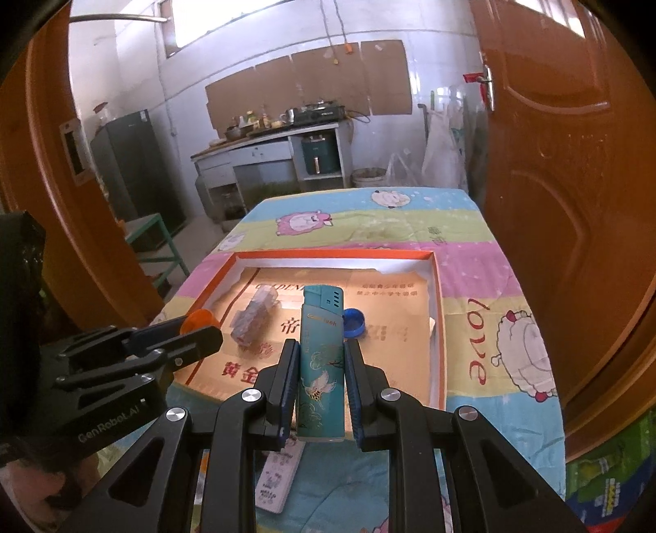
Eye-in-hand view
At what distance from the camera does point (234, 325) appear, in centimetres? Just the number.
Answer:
30.0
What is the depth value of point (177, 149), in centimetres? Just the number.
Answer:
215.0
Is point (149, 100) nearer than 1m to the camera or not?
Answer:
nope
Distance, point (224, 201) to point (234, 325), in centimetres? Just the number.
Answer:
198.4
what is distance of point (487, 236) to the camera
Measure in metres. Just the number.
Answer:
0.362
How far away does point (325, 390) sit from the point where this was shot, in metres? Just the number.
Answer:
0.108
